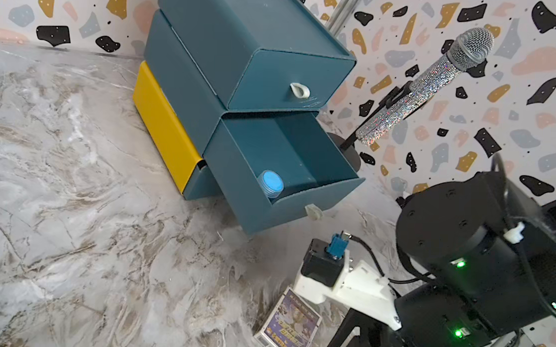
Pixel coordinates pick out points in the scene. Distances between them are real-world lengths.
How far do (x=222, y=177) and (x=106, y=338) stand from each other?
217mm

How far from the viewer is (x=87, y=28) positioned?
0.559 metres

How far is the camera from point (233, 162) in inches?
15.57

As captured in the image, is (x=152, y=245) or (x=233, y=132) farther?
(x=233, y=132)

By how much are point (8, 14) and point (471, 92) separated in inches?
33.05

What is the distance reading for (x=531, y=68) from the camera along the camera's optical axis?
0.735m

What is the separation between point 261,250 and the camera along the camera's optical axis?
1.631 feet

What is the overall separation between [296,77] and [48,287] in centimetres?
35.5

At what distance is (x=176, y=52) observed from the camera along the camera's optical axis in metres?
0.435

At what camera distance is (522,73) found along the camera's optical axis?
743 mm

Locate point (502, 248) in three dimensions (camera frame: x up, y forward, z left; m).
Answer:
(-0.046, 0.243, -0.133)

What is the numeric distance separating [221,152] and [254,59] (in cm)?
10.4

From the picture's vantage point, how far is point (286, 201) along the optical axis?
0.390m

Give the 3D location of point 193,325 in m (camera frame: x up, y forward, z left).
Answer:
(-0.166, 0.361, 0.097)

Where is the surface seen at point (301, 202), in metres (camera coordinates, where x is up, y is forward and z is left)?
(-0.035, 0.419, -0.023)

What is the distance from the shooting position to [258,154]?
498mm

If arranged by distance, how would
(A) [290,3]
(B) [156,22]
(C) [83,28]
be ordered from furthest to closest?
(C) [83,28] > (A) [290,3] > (B) [156,22]

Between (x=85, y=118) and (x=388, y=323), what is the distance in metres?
0.458

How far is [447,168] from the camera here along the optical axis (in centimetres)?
82.6

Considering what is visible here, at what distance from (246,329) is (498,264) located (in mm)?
263

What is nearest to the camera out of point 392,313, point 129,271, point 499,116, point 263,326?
point 392,313

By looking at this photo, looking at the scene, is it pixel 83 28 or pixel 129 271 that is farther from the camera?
pixel 83 28

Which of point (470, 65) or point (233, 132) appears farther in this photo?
point (470, 65)
